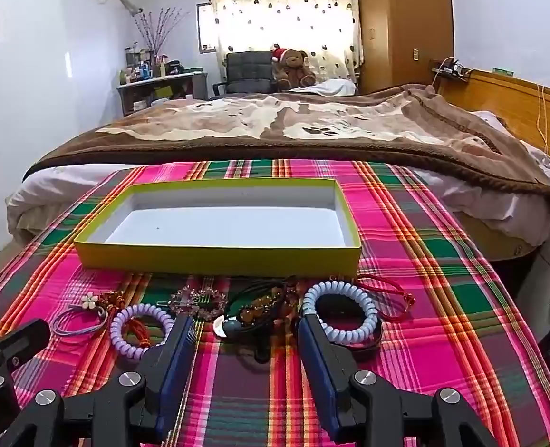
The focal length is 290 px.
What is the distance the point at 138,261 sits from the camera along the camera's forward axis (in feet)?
0.826

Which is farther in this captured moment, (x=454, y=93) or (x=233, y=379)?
(x=454, y=93)

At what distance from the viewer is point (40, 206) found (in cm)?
63.7

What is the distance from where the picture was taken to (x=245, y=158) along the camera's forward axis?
2.174ft

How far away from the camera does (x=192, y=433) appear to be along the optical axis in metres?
0.133

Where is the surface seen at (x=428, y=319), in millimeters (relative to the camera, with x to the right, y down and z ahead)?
(130, 76, 211)

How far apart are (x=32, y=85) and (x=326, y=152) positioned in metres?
1.757

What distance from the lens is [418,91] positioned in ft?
5.196

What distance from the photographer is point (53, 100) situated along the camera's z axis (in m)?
1.384

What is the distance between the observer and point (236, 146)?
2.175ft

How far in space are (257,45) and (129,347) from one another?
112.50 inches

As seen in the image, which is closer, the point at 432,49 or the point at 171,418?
the point at 171,418

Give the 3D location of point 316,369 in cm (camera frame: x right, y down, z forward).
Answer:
(1.5, 4.7, 8.6)

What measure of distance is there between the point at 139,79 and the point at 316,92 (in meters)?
1.591

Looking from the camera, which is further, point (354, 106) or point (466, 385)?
point (354, 106)

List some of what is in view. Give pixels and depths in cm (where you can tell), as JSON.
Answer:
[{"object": "white flower", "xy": [90, 302], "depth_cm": 20.7}, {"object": "pale blue coil bracelet", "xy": [342, 315]}, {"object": "crystal brooch", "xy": [198, 301], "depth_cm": 22.5}, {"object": "empty yellow box", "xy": [218, 257], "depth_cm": 24.4}, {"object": "purple coil bracelet", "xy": [139, 325]}]

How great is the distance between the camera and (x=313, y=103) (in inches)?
64.62

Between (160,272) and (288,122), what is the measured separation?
101.4 cm
